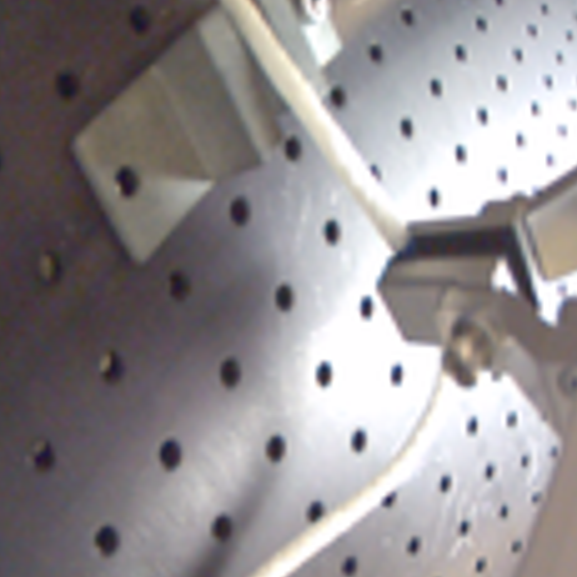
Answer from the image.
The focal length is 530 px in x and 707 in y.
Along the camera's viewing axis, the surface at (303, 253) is 165 mm out.
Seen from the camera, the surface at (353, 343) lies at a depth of 178 mm.
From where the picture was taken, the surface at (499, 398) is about 237 mm away.
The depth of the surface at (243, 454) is 152 mm.
